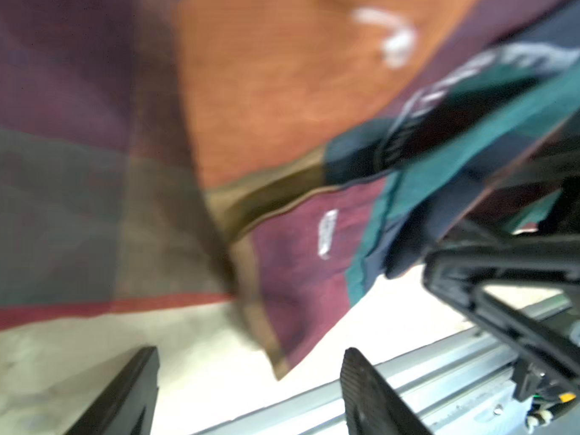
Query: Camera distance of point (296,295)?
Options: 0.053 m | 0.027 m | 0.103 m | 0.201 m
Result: 0.103 m
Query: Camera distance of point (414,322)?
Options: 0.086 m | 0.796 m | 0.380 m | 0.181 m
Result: 0.181 m
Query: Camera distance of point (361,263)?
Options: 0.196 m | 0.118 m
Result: 0.118 m
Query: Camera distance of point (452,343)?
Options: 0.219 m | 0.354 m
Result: 0.219 m
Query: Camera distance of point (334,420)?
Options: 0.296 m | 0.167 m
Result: 0.167 m
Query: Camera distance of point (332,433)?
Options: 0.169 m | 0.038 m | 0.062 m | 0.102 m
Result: 0.169 m
